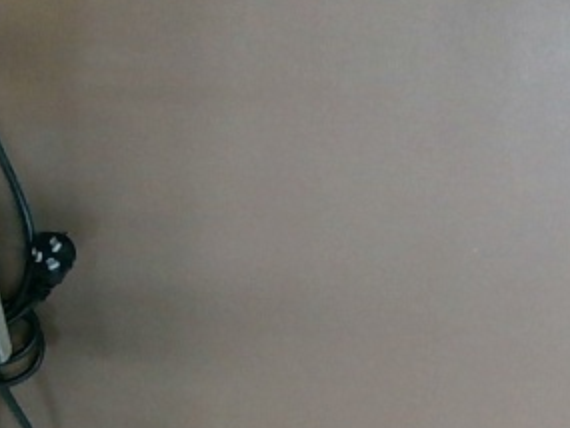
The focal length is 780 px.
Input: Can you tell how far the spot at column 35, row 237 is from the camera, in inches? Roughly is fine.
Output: 24 inches
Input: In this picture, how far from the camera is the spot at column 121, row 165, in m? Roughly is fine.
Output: 0.62 meters
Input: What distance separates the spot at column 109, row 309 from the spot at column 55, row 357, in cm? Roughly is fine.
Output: 6 centimeters
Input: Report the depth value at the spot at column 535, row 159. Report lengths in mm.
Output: 580 millimeters
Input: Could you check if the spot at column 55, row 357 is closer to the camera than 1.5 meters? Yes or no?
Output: Yes
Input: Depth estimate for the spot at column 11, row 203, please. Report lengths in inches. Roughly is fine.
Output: 25 inches
